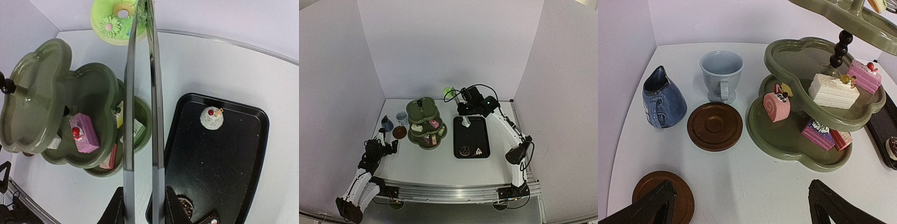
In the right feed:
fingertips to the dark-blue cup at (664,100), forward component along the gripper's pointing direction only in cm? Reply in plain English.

The dark-blue cup at (664,100): 17.8 cm.

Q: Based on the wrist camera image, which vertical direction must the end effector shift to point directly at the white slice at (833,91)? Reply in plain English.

Up in the wrist-cam view.

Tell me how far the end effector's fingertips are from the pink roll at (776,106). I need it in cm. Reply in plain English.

I'd put it at 23.2 cm.

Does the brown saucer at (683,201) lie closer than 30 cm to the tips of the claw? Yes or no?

Yes

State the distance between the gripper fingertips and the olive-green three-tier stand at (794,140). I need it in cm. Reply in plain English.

About 23.4 cm.

